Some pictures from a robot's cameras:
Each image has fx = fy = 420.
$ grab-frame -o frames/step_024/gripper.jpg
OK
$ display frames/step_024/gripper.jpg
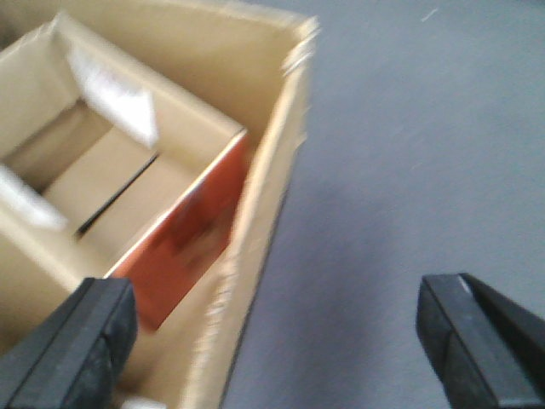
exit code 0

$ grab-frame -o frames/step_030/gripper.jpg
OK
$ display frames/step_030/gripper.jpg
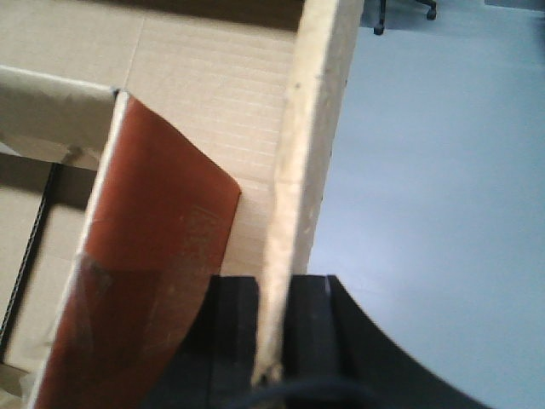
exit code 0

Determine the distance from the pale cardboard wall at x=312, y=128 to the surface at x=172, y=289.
0.12 meters
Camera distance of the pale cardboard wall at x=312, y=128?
0.12 meters
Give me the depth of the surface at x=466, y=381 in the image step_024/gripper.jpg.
0.08 meters
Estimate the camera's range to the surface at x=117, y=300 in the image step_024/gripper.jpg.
0.09 meters
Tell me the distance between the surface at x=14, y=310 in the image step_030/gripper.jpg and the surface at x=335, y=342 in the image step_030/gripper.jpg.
0.27 meters
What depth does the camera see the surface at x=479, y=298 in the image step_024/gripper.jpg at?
0.09 meters
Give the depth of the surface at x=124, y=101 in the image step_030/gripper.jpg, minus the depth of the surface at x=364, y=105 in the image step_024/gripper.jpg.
-0.40 meters
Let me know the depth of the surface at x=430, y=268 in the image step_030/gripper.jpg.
1.07 meters
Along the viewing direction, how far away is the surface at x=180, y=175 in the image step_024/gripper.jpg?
0.42 meters
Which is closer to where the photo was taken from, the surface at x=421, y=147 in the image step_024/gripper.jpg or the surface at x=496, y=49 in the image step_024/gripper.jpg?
the surface at x=421, y=147 in the image step_024/gripper.jpg
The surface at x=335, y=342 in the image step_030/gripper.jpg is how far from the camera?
0.09 meters
